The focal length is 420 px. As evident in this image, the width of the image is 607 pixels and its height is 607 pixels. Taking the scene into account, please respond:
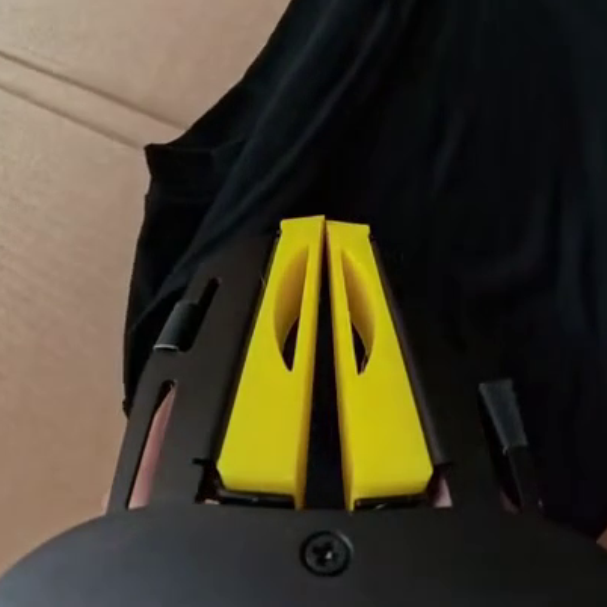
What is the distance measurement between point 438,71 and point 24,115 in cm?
26.1

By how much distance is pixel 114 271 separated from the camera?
0.229 m

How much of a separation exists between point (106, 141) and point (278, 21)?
0.127 meters

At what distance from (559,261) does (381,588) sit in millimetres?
222

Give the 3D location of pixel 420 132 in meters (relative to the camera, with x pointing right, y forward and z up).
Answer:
(0.064, 0.212, 0.091)

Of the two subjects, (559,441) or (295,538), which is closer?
(295,538)

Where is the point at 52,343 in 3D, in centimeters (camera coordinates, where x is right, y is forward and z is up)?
(-14.9, 23.0, -2.8)

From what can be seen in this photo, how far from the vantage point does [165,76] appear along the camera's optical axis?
0.728 ft

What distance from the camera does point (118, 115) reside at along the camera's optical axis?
223 mm

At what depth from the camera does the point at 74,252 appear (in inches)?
8.96

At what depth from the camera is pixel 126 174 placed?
22.6 centimetres

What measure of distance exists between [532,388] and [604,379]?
5.3 cm

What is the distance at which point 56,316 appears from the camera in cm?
22.9

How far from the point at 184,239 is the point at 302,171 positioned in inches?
2.85

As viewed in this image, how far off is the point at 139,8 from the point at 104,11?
0.025 meters

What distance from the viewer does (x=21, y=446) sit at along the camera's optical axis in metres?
0.233

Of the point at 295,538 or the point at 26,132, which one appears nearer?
the point at 295,538

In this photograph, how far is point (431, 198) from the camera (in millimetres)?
213

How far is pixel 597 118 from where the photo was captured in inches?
8.30

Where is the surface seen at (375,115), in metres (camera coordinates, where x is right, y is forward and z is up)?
(0.039, 0.212, 0.101)
